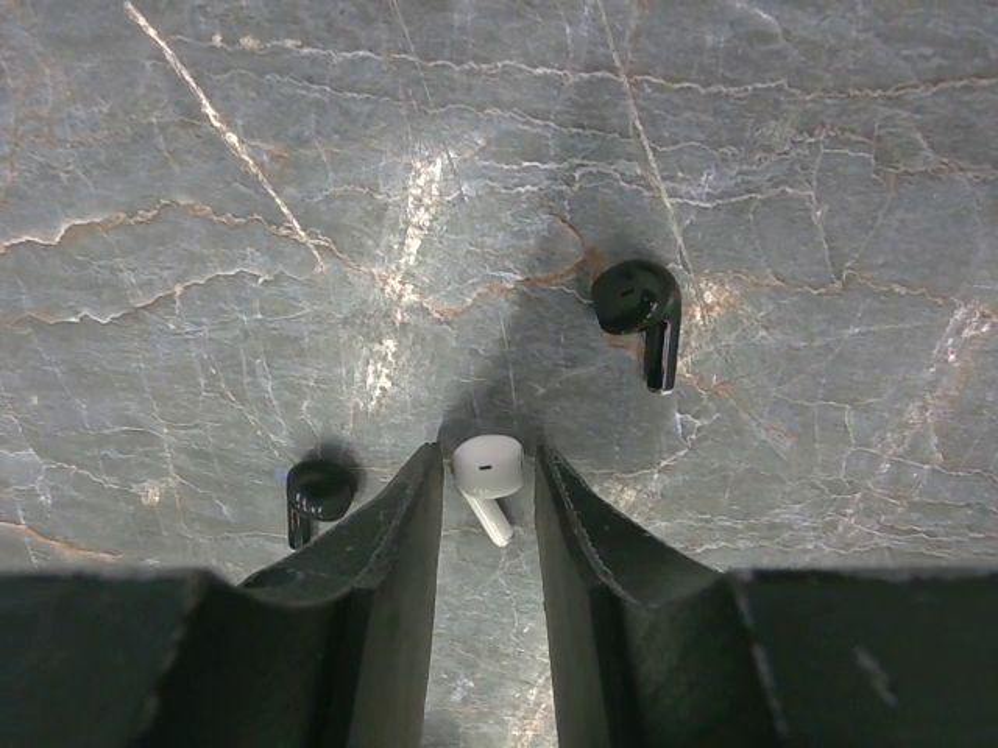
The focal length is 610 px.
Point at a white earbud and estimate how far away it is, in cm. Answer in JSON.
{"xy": [487, 463], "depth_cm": 14.3}
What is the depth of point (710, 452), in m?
0.14
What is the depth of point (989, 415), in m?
0.13
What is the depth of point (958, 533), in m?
0.14
